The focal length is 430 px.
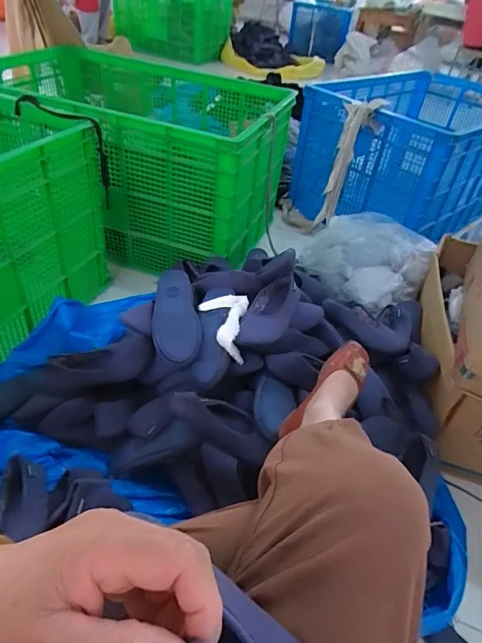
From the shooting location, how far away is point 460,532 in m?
0.934

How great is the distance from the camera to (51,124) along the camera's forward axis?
123.5cm

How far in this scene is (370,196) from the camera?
1842 millimetres

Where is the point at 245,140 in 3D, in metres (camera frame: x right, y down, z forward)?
(0.014, -0.511, 1.204)

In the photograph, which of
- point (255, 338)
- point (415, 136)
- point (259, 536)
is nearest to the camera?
point (259, 536)

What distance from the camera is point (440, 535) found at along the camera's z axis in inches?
32.43

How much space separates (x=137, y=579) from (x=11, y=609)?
0.173ft

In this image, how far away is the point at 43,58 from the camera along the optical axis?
1.742m

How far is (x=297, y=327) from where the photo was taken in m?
1.002

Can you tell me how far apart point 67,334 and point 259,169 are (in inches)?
33.61

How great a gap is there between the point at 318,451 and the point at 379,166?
5.370 feet

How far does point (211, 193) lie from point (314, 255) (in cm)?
53.6

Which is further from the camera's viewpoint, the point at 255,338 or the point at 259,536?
the point at 255,338

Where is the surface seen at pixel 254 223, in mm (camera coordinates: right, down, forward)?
(53, -379, 1649)

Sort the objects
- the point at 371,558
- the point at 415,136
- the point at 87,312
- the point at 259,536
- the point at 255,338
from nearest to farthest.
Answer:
the point at 371,558
the point at 259,536
the point at 255,338
the point at 87,312
the point at 415,136

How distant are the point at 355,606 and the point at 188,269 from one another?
126.2 cm

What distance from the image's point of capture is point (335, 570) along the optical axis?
30.9 centimetres

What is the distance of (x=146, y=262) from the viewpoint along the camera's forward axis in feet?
5.226

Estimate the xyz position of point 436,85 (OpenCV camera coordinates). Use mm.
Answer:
(1099, -1325, 2404)

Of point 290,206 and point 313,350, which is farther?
point 290,206

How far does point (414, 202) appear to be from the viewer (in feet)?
5.383

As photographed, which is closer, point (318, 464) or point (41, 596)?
point (41, 596)
